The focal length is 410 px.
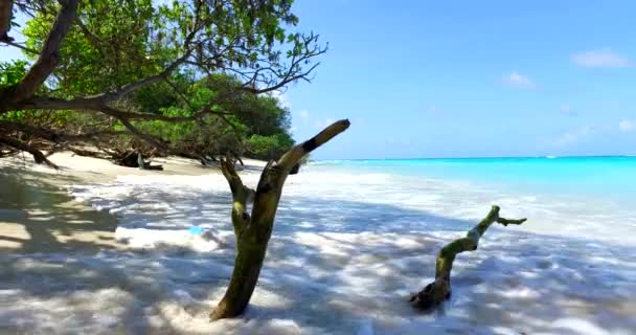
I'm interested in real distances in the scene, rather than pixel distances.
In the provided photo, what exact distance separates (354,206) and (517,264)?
5080mm

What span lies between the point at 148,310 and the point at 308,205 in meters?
6.43

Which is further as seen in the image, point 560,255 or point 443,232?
point 443,232

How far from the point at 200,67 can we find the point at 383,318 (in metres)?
6.27

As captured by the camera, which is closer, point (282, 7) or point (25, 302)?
point (25, 302)

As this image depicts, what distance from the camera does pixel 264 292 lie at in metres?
2.78

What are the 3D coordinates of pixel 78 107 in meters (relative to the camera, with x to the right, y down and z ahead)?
(-2.91, -0.73, 4.96)

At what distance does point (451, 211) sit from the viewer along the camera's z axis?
8234 millimetres

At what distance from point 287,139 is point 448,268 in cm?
3267

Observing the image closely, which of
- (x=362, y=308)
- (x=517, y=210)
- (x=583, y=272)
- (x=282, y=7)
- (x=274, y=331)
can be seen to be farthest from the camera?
(x=517, y=210)

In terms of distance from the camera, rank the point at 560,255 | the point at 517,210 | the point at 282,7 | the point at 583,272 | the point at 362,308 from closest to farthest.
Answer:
the point at 362,308
the point at 583,272
the point at 560,255
the point at 282,7
the point at 517,210

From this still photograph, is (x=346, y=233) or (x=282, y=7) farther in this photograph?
(x=282, y=7)

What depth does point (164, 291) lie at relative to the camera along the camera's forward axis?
2.63m

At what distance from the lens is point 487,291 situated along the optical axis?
306 centimetres

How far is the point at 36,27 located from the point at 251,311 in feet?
25.9

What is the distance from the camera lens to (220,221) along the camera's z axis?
588 centimetres

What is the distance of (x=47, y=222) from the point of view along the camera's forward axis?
485 centimetres

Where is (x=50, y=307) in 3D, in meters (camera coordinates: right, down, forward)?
(-1.49, 0.78, 2.27)

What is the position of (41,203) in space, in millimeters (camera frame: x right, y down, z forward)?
(-4285, 559, 6301)

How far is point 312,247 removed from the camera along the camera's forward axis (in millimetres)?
4402

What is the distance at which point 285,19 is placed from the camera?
7.02 metres

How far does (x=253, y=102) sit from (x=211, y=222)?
49.9 feet

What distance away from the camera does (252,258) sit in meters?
2.12
